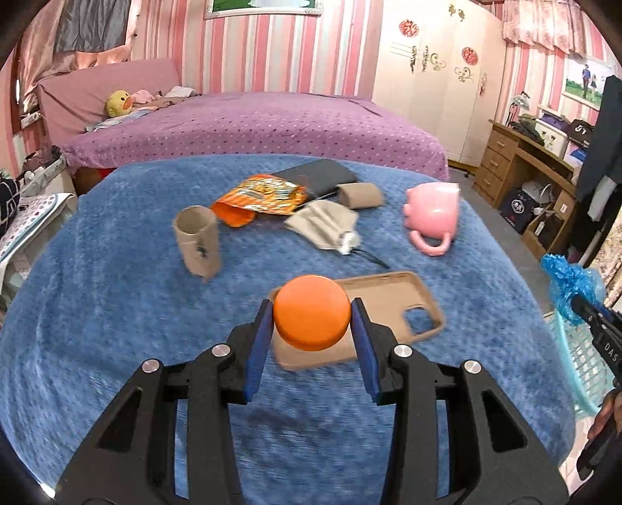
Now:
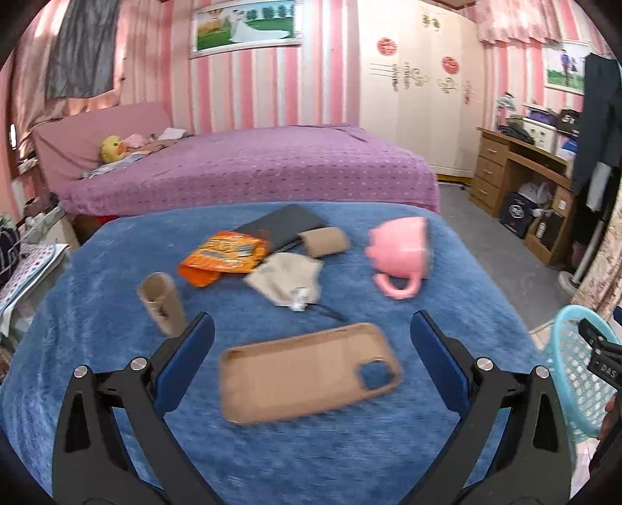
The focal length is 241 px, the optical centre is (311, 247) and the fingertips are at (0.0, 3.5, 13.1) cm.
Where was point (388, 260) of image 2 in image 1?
[423, 219]
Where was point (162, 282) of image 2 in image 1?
[202, 215]
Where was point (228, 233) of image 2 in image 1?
[265, 176]
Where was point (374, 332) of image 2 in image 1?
[415, 281]
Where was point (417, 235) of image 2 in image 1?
[451, 199]
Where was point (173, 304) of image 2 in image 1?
[212, 239]
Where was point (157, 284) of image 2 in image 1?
[197, 216]
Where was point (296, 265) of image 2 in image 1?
[338, 212]
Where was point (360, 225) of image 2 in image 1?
[390, 186]
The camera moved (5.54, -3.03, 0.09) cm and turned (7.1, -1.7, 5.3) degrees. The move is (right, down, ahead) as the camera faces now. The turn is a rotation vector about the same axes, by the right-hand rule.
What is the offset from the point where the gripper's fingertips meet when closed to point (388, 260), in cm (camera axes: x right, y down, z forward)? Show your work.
In image 1: (423, 219)
Lens distortion: too large to triangulate
Depth by eye ≈ 27.0 cm
Right of the camera ≈ 9.0 cm
Down from the camera ≈ 1.6 cm
Offset = (right, down, depth) - fingertips = (9.0, 1.6, 27.0) - (0.0, 3.5, 13.1) = (9.0, -1.9, 13.9) cm
Would the fingertips close on that exact spot? no
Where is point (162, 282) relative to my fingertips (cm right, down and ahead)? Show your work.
In image 1: (202, 215)
Lens distortion: too large to triangulate
Depth by eye ≈ 21.4 cm
Right of the camera ≈ -15.4 cm
Down from the camera ≈ 3.7 cm
Offset = (right, down, depth) - fingertips = (-15.4, 3.7, 21.4) - (0.0, 3.5, 13.1) = (-15.4, 0.2, 8.3) cm
Would the fingertips close on that exact spot? no
